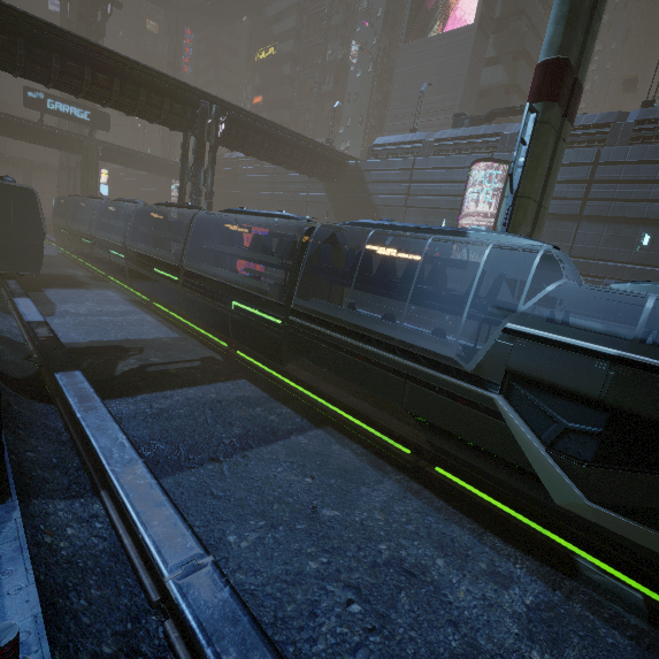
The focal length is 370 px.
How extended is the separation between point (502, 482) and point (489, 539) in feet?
3.90

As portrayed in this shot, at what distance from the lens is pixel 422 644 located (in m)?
5.34

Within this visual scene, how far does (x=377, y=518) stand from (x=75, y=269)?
1340 inches

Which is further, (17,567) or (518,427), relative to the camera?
(518,427)

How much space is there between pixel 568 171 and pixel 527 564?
2194 centimetres

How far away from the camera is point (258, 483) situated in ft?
27.0

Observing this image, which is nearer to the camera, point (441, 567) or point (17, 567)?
point (17, 567)

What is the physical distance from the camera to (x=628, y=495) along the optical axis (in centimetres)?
605

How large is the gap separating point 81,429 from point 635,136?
89.7 feet

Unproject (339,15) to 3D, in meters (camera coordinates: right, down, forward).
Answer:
(1.39, -42.16, 49.52)

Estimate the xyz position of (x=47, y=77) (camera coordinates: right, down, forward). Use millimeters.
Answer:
(-14247, -12729, 18656)

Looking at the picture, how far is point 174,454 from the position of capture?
8742mm

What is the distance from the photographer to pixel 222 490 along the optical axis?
7.82m

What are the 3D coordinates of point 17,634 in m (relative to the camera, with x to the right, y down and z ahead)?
(-2.74, 2.68, 3.23)

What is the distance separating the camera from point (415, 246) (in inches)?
1119

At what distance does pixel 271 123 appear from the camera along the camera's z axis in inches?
1034

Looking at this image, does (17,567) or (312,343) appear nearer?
(17,567)

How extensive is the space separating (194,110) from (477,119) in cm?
2035

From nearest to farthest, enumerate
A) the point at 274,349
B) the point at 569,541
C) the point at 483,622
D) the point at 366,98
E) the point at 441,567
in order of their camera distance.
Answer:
the point at 483,622 → the point at 441,567 → the point at 569,541 → the point at 274,349 → the point at 366,98

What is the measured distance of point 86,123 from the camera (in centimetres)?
4121

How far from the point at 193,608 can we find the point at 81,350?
1265cm

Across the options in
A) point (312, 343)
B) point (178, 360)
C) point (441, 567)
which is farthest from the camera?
point (178, 360)

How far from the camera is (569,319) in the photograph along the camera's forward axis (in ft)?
28.9
